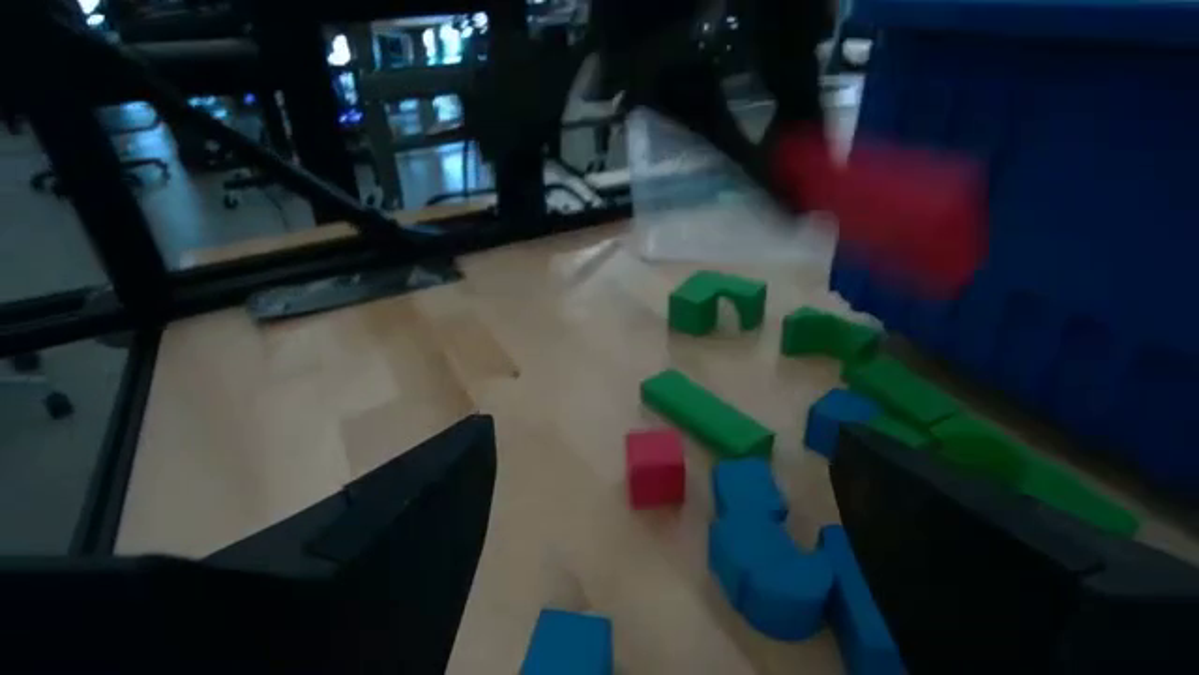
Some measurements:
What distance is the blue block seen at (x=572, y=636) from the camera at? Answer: Around 23 cm
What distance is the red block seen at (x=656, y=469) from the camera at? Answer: Around 31 cm
